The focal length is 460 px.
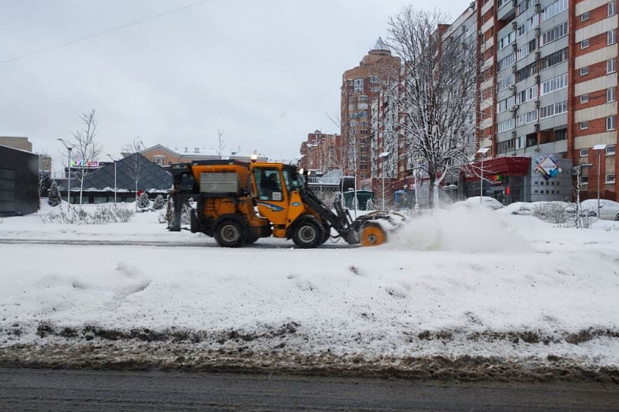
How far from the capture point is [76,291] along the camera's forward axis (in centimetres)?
573

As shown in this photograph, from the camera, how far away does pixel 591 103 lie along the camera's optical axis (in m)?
43.5

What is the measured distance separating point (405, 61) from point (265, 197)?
11.1 meters

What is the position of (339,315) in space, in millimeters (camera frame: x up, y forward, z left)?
(-1245, 5211, -338)

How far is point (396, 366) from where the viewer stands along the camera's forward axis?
14.1 feet

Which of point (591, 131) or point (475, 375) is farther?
point (591, 131)

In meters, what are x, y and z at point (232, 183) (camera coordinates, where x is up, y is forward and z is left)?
(0.66, 13.55, 2.27)

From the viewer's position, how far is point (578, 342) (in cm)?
483

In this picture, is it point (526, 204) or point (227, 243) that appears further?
point (526, 204)

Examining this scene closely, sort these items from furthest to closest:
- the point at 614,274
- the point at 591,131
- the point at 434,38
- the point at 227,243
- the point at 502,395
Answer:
the point at 591,131 > the point at 434,38 > the point at 227,243 > the point at 614,274 > the point at 502,395

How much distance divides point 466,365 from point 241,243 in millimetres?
9769

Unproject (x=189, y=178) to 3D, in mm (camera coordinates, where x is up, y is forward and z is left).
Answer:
(812, 13781, 3606)

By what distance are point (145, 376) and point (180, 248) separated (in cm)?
782

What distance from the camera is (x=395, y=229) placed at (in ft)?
41.1

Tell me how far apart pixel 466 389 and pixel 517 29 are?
58.5 metres

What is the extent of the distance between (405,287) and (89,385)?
12.2 ft

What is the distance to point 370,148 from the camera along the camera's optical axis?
39.5m

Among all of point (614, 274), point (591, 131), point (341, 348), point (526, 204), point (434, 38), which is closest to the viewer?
point (341, 348)

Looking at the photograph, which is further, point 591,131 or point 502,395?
point 591,131

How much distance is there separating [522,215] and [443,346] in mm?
23504

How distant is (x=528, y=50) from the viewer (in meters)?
51.4

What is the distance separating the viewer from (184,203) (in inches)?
561

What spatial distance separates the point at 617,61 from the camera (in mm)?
40938
